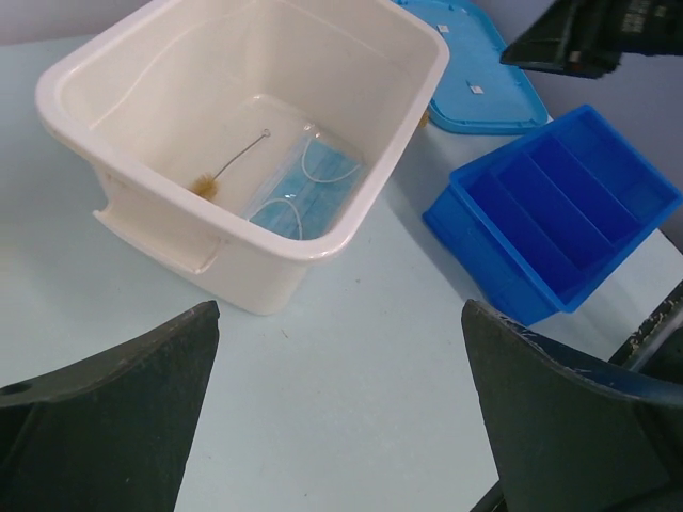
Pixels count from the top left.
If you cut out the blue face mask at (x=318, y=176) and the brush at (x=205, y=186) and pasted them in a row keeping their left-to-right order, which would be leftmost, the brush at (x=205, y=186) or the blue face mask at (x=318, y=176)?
The brush.
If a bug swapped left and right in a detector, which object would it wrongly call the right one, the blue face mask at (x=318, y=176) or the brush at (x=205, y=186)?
The brush.
